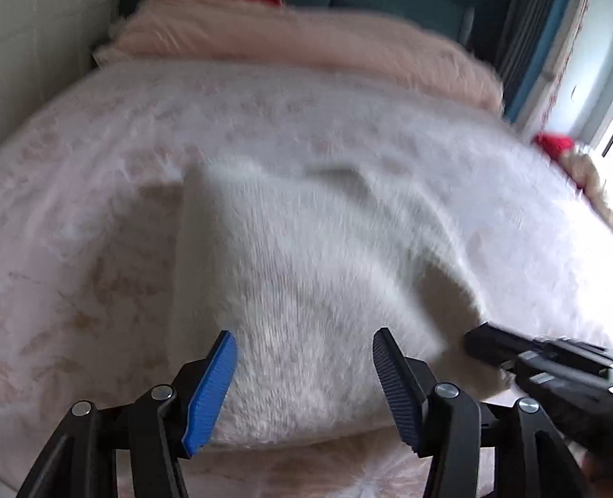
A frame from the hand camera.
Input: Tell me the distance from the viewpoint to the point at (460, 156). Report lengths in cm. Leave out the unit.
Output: 59.2
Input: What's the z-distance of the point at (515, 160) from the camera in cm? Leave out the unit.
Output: 75.9
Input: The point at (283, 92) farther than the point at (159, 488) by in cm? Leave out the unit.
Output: 56.4
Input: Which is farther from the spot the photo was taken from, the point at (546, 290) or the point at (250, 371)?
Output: point at (546, 290)
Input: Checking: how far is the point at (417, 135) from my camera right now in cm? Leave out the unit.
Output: 59.2
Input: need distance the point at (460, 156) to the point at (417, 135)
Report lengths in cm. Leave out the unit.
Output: 11.4
